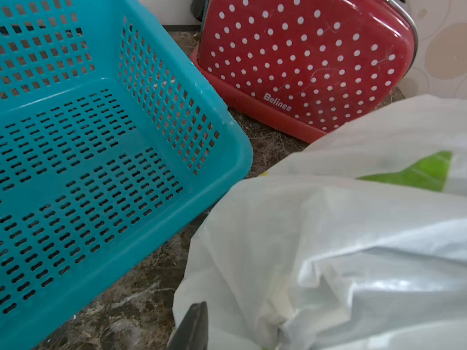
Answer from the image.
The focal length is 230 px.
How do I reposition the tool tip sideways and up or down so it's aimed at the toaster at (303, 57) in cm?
right 7.3, up 9.1
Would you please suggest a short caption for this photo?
Kitchen items on a dark speckled counter
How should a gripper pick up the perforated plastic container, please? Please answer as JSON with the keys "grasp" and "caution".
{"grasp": "Pinch the rim with one jaw inside and one outside.", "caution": "Lift slowly, keep it level and avoid catching the nearby plastic bag."}
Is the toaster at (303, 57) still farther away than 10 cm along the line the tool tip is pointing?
yep
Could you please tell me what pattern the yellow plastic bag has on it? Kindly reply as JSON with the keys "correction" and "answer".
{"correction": "The plastic bag is white, not yellow.", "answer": "It is mostly plain, with a green patch visible on the right."}
